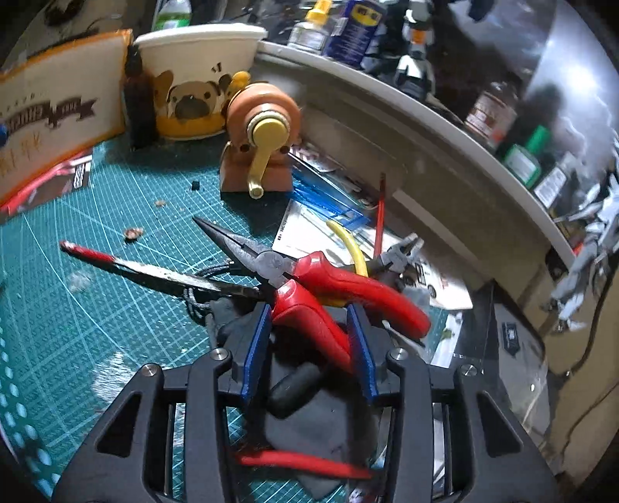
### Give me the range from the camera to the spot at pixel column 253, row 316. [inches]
Maybe 4.0 in.

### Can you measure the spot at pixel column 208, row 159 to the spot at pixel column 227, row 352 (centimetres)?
Approximately 24.0 cm.

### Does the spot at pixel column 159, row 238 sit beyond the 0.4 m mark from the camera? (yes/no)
No

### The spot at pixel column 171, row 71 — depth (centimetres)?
Somewhere near 17.2 cm.

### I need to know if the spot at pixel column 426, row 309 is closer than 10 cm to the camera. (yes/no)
No

